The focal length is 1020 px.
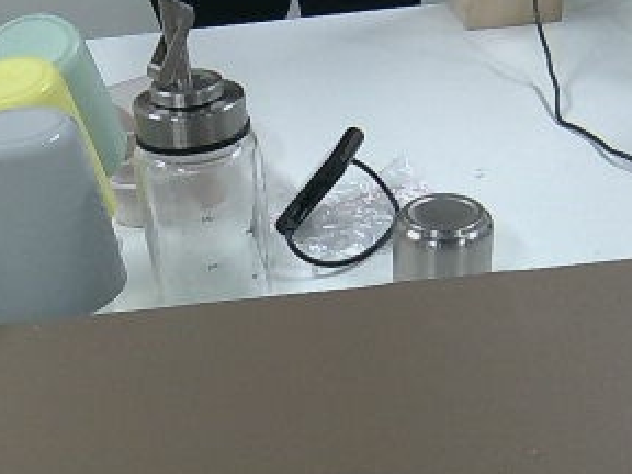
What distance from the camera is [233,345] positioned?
1.306ft

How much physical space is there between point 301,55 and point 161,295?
539 millimetres

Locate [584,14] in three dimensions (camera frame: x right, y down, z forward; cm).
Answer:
(25.9, -21.3, 102.9)

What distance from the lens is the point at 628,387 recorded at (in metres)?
0.36

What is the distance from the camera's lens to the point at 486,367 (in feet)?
1.24

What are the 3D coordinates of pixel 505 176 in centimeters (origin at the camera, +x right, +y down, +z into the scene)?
(13.5, -4.2, 74.6)

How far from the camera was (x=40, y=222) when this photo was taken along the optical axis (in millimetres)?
445

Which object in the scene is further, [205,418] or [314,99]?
[314,99]

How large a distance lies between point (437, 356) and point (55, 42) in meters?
0.29

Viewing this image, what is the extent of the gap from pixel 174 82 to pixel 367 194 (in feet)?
0.94

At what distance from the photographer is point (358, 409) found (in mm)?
360

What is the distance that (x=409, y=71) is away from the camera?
3.063 feet

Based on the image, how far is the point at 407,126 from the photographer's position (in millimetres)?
832

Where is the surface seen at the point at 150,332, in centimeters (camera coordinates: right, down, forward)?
(-6.7, 3.8, 40.8)

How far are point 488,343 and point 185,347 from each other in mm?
117

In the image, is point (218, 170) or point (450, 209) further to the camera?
point (450, 209)

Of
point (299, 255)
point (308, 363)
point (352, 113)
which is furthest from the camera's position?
point (352, 113)

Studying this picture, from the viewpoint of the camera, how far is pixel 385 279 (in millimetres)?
630

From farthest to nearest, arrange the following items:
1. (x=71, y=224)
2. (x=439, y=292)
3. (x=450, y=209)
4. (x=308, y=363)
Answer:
(x=450, y=209) → (x=71, y=224) → (x=439, y=292) → (x=308, y=363)

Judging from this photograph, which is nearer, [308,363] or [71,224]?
[308,363]

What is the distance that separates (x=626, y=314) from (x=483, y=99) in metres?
0.48

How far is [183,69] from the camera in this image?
45.4 centimetres

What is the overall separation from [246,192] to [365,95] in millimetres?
440
